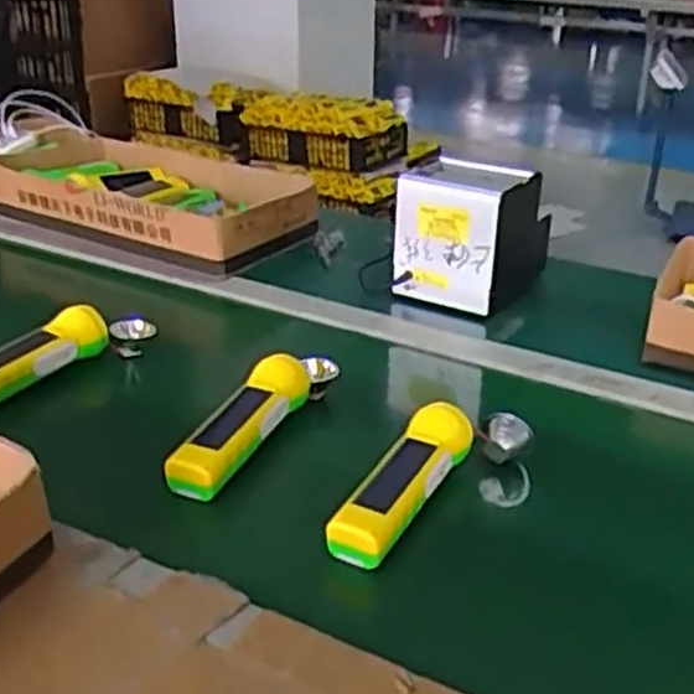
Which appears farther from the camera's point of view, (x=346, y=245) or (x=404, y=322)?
(x=346, y=245)

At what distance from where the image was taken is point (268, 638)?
0.554m

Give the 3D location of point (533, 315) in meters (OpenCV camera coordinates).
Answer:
(0.208, -0.035, 0.982)

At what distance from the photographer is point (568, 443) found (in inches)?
33.41

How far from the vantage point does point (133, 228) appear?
3.537 ft

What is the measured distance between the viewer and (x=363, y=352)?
0.982m

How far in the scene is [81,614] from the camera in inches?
22.49

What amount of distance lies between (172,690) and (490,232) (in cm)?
58.8

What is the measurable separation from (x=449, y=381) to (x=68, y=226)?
517 millimetres

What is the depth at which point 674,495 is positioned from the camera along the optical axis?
815mm

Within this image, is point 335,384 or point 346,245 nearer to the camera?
point 335,384

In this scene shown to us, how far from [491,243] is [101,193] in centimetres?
47.2

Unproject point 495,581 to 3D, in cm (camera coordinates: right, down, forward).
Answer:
(14.3, 22.6, 85.7)

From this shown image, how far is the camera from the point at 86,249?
1.125 metres

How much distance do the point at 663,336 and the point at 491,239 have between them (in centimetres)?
20.5

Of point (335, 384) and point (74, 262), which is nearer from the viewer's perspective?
point (335, 384)

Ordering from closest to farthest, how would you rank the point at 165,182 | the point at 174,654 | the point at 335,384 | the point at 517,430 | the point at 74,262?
the point at 174,654 < the point at 517,430 < the point at 335,384 < the point at 74,262 < the point at 165,182

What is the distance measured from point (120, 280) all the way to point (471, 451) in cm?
56.2

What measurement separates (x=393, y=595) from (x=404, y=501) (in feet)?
0.881

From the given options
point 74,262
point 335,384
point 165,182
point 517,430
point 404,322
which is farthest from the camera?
point 165,182

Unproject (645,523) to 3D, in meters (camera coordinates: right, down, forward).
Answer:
(0.277, 0.164, 0.817)

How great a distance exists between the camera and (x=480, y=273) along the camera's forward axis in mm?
967

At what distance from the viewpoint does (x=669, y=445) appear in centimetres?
82.4
